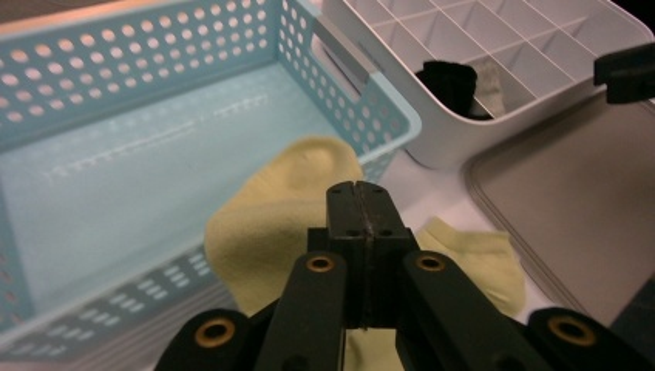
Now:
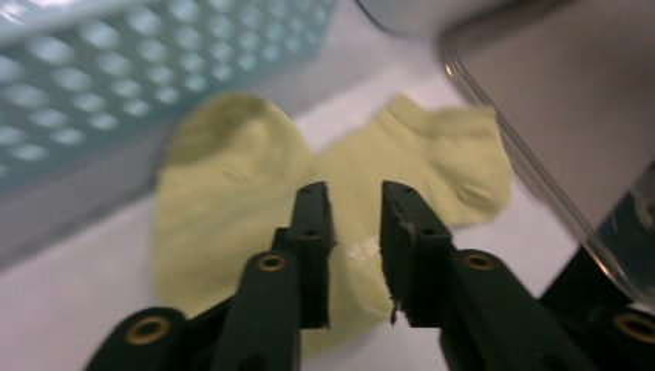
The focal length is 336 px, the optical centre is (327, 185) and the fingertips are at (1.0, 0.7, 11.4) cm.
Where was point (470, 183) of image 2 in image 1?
[493, 290]
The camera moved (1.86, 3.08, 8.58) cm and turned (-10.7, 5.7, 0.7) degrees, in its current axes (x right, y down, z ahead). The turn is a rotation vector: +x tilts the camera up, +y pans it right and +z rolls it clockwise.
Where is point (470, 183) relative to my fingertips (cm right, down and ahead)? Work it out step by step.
Same point in image 1: (493, 290)
Lens distortion: small
Without the rotation = (493, 290) rotated by (10.7, -5.7, -0.7) degrees = (449, 220)
Disparity in y = 220 - 183 = 37 px
Pixels from centre = 220 - 185 = 35 px
Depth = (focal length · move down - pixels from centre · move ahead) / disparity = (336 · 3.08 - 35 · 8.58) / 37 = (1034.88 - 300.3) / 37 = 734.58 / 37 = 19.9 cm
Right of the camera = (x - centre x) · depth / focal length = (470 - 327) · 19.9 / 336 = 8.5 cm
Down from the camera = (y - centre y) · depth / focal length = (183 - 185) · 19.9 / 336 = -0.1 cm
From the fingertips = (right, down, depth) - fingertips = (8.5, -0.1, 19.9) - (1.0, 0.7, 11.4) = (7.5, -0.8, 8.5) cm
Would the fingertips close on that exact spot? no
